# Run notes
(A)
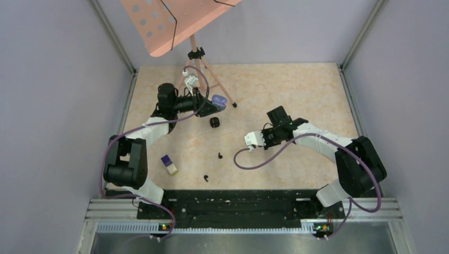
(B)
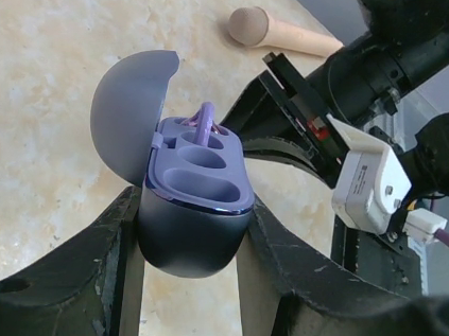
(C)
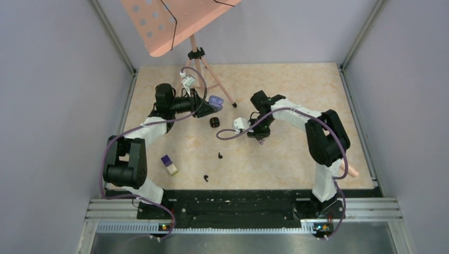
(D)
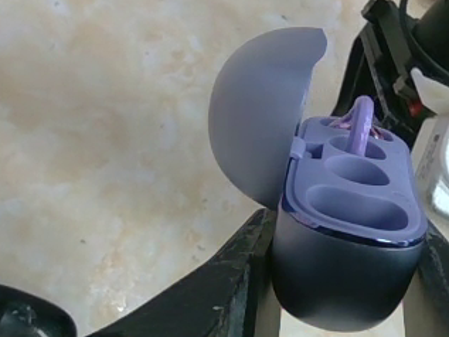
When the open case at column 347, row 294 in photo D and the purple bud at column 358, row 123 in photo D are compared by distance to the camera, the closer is the open case.
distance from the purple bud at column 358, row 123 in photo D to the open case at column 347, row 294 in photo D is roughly 0.042 meters
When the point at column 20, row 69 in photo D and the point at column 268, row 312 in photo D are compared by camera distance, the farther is the point at column 20, row 69 in photo D.
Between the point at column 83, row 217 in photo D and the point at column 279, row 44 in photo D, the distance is 0.211 meters.
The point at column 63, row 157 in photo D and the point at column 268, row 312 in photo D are 0.226 meters apart.
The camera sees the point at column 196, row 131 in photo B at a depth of 0.134 meters.
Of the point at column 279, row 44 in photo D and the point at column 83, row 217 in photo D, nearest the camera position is the point at column 279, row 44 in photo D.
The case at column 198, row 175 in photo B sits 0.114 meters from the camera.
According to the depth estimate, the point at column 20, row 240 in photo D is 0.305 meters from the camera.
